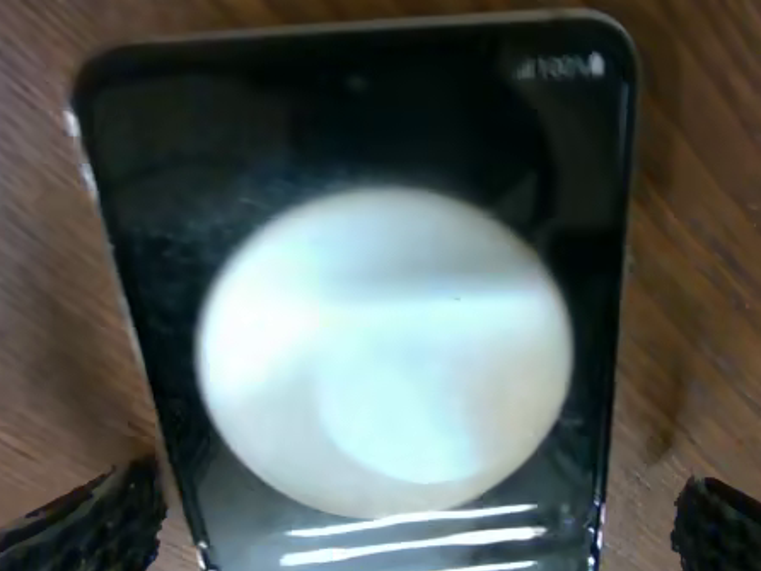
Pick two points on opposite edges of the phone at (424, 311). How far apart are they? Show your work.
True span ≈ 7.3 cm
Endpoints: (128, 311), (616, 311)
Span in pixels = 616 − 128 = 488 px
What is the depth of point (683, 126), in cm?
8.5
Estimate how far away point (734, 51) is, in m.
0.082
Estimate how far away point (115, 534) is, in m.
0.083
